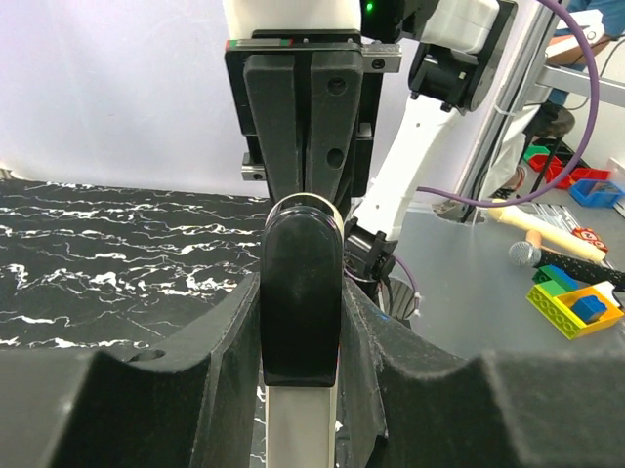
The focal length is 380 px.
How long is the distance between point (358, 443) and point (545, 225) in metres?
0.866

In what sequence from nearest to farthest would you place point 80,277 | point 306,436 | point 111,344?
point 306,436
point 111,344
point 80,277

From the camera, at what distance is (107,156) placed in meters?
0.813

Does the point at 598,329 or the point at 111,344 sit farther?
the point at 598,329

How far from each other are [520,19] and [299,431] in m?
0.719

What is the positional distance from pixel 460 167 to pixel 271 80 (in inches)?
28.95

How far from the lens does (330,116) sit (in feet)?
0.556

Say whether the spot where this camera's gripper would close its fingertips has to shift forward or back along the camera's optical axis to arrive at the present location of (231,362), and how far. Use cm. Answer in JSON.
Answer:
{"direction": "back", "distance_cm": 6.3}

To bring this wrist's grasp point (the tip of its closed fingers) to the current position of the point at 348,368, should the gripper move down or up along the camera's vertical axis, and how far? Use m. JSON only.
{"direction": "down", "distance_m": 0.022}

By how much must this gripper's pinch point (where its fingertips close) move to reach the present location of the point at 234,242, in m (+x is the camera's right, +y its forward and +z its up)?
(-0.131, 0.572, 0.008)

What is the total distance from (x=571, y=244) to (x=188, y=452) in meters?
0.906

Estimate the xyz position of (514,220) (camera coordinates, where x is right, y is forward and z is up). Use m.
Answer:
(0.454, 0.826, 0.035)

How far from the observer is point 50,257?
0.649 meters

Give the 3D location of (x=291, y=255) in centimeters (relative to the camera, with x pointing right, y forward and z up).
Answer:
(-0.4, 12.5, -0.6)

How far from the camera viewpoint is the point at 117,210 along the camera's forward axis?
76.0 cm

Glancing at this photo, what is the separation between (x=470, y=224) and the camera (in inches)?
32.71

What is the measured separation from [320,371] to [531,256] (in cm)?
70.9

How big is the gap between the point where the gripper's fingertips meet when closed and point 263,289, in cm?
2.5

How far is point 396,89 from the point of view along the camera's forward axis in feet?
2.302

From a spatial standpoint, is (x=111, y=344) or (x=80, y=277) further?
(x=80, y=277)

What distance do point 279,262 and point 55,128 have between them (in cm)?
86.3

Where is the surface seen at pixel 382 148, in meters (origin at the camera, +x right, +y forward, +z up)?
(0.158, 0.784, 0.182)

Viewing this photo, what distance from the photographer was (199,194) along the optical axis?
32.36 inches

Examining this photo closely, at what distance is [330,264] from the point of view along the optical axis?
12.5 centimetres

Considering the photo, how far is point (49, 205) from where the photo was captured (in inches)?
29.59

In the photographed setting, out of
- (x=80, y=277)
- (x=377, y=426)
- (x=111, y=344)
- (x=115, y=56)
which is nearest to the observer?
(x=377, y=426)

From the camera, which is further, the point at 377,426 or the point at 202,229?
the point at 202,229
